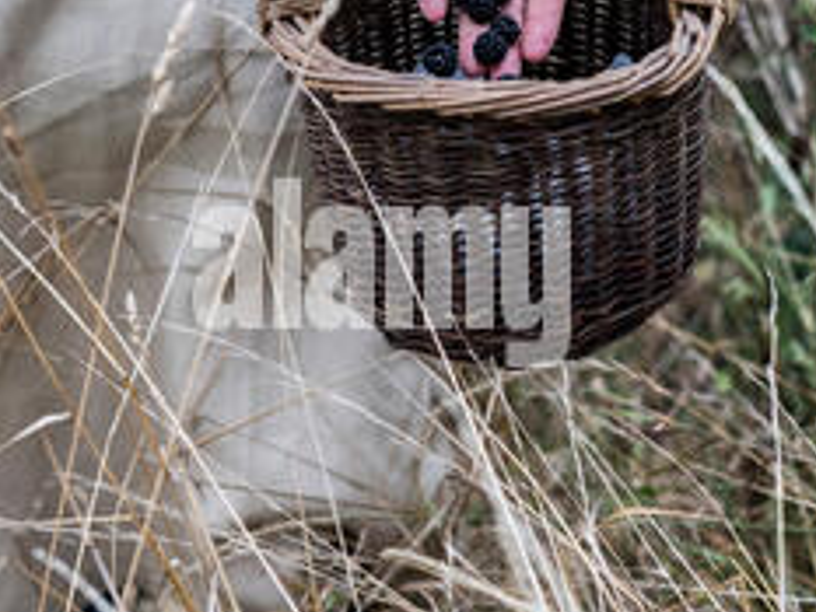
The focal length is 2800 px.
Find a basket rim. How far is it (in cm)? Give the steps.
Pixel: (499, 99)
Edge pixels: (264, 36), (730, 19)
Span in the image = √((730 - 264)² + (36 - 19)²) = 466 px
Physical span ≈ 26.1 cm
Depth = focal length · physical span / span in the image = 2800 · 26.1 / 466 = 156.8 cm
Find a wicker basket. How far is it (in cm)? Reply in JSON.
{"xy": [520, 127], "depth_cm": 151.2}
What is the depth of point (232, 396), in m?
1.81
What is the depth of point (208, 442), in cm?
175.5
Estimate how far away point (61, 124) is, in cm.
174.1
